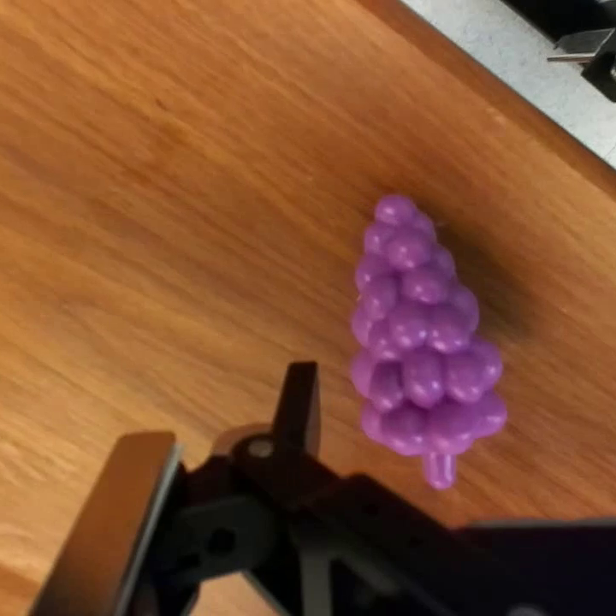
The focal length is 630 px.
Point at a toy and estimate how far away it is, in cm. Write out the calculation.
Location: (426, 366)
Edge pixels: (391, 195), (450, 485)
Apparent span = √((450 − 391)² + (485 − 195)²) = 296 px
Actual span ≈ 8.2 cm
Distance from the camera = focal length × actual span / apparent span = 630 × 8.2 / 296 = 17.5 cm
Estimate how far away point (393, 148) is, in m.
0.18
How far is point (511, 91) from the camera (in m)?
0.18
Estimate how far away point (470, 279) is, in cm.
19.8
